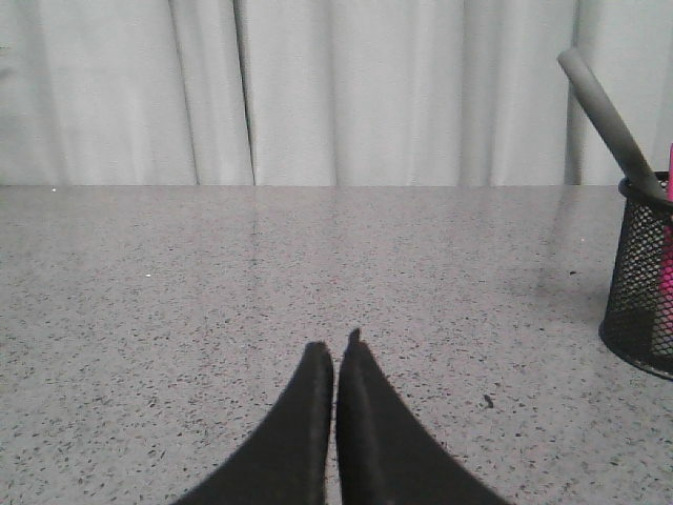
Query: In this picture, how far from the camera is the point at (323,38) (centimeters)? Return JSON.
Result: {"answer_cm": 61.8}
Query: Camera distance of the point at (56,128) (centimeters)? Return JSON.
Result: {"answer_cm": 65.7}
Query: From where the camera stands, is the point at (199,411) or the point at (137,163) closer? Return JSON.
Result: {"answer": "point at (199,411)"}
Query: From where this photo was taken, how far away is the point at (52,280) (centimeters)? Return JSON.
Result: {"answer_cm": 40.2}
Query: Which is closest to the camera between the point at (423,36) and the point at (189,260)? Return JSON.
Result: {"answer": "point at (189,260)"}
